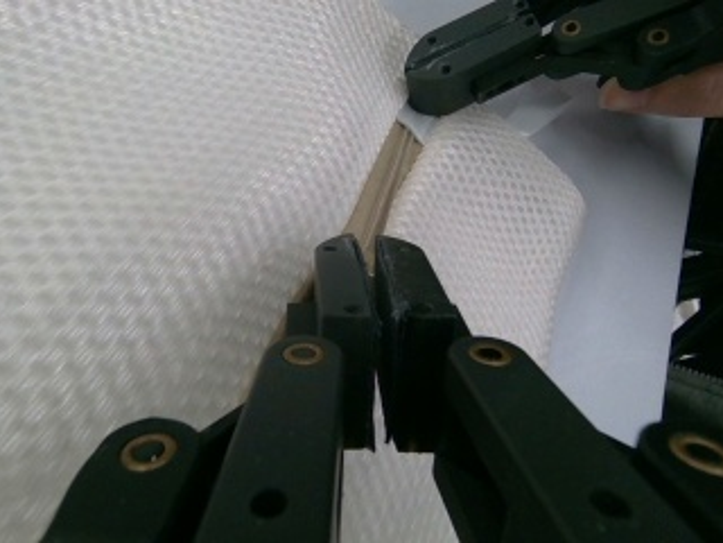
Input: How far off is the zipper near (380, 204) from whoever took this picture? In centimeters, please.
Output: 15.5 centimeters.
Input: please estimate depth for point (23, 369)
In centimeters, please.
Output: 9.4 centimeters.
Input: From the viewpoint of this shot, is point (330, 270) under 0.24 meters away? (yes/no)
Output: Yes.
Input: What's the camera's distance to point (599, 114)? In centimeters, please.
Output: 23.3 centimeters.
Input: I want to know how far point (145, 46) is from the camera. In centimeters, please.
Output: 12.6 centimeters.
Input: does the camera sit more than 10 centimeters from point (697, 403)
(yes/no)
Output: Yes.
